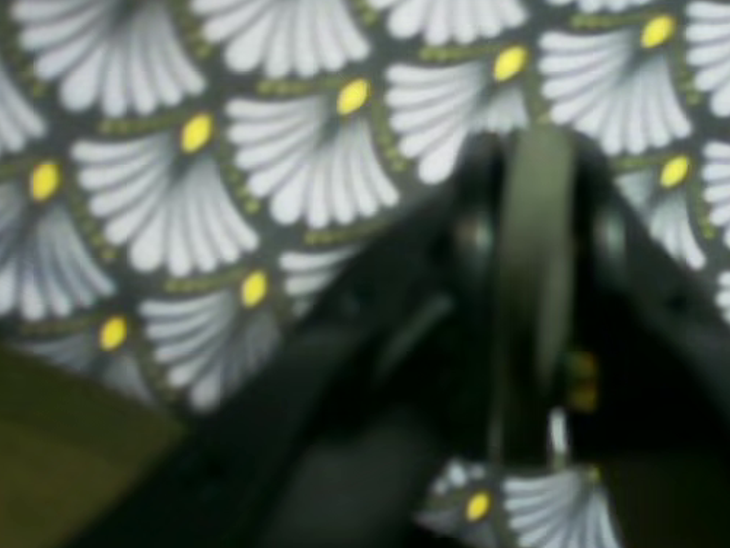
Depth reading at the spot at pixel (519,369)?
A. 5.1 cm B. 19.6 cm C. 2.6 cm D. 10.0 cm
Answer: D.
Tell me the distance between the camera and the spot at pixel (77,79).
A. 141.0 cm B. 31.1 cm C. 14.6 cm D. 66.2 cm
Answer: C.
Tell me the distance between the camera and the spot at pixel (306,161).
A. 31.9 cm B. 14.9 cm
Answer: B.
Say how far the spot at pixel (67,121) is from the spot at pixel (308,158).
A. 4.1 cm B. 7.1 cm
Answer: A.
